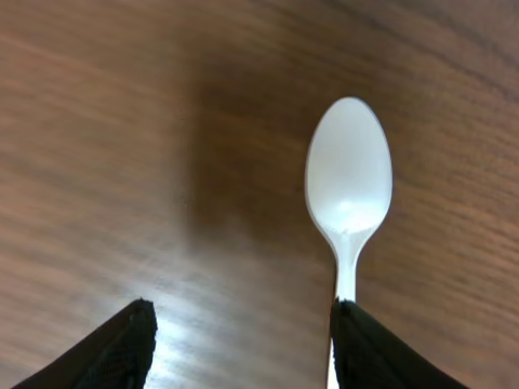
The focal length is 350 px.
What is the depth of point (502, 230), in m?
0.158
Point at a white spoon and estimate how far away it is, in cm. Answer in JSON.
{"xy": [348, 160], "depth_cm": 15.1}
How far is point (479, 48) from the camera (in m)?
0.153
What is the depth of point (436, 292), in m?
0.160
